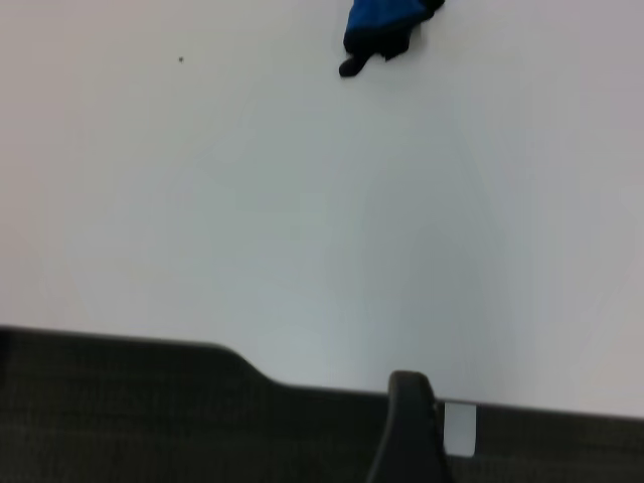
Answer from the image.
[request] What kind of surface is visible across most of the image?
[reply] Most of the image shows a smooth, plain, whitish surface.
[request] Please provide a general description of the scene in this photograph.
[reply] The photograph shows a mostly bare, pale surface with a crumpled blue and black item at the top edge and a small dark speck towards the upper left. Dark, blurred parts, apparently belonging to the gripper, extend across the bottom, with a small light-coloured rectangle near the lower right.
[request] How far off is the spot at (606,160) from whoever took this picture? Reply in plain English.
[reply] Its depth is about 50.2 cm.
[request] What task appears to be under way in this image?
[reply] Unclear; possibly handling a blue and black item
